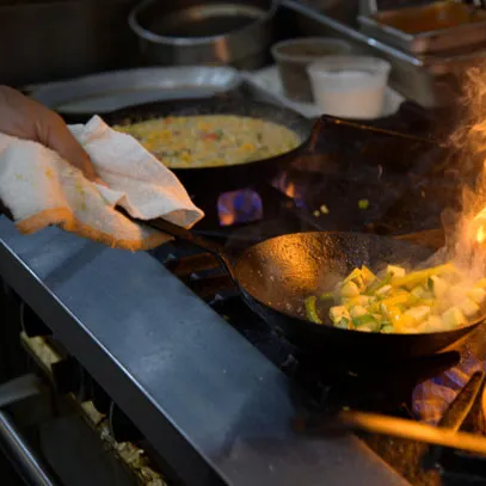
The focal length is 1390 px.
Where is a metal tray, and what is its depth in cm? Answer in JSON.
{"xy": [134, 87], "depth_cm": 207.3}
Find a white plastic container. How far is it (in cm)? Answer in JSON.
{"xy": [350, 85], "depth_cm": 191.5}
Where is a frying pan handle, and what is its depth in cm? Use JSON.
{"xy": [417, 435], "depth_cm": 107.8}
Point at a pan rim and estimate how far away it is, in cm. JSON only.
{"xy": [333, 328], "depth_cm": 116.6}
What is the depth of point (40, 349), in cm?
156.8
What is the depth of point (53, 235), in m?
1.50
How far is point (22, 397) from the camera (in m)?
1.51
